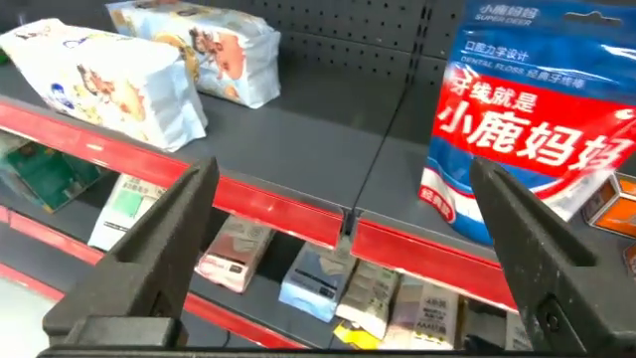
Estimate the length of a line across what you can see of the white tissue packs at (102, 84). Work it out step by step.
Actual size ~ 11.1 cm
Endpoints: (89, 122), (120, 35)
Size in pixels = sqrt((120 - 89)**2 + (122 - 35)**2) = 92 px
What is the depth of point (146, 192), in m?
0.775
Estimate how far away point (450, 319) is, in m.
0.585
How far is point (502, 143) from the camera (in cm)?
26.2
